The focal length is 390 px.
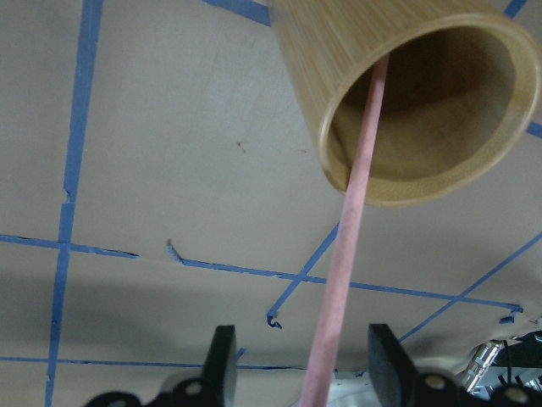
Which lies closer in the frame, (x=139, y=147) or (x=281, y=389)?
(x=139, y=147)

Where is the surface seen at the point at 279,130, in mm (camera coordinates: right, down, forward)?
(5, -53, 287)

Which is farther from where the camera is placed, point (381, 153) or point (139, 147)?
point (139, 147)

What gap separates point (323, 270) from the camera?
43.1cm

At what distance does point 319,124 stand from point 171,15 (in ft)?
0.45

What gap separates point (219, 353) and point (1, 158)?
24.0cm

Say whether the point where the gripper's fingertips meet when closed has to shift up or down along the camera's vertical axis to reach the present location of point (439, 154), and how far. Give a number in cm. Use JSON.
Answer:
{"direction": "up", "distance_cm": 7.9}

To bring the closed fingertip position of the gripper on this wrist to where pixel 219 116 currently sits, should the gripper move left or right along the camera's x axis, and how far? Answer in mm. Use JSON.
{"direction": "left", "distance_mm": 48}

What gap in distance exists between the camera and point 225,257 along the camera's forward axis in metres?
0.39

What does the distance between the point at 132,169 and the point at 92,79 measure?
2.90 inches

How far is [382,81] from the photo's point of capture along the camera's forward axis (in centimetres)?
17.4

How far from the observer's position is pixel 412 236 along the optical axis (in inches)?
16.18

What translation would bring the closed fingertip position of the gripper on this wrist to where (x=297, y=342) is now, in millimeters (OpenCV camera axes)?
(23, 138, 397)

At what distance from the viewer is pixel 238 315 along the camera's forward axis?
47.7 centimetres

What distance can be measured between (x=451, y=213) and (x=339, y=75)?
31.3cm

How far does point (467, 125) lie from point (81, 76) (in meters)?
0.21

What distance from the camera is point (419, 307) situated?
536 millimetres

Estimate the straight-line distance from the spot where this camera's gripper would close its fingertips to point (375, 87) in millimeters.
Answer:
113

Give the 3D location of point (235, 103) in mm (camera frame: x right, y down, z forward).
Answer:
(-25, -68, 266)

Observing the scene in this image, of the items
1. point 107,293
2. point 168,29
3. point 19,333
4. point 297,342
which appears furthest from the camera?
point 297,342

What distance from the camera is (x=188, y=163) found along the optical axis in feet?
0.97

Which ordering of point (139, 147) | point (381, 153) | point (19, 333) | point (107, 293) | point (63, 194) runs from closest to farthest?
1. point (381, 153)
2. point (139, 147)
3. point (63, 194)
4. point (107, 293)
5. point (19, 333)

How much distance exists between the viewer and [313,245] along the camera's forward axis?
0.40 meters

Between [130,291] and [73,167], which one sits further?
[130,291]

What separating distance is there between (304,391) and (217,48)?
0.20m

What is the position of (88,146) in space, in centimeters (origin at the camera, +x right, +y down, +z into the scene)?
(-12.8, -4.0, 27.3)

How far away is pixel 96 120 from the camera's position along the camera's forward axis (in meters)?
0.26
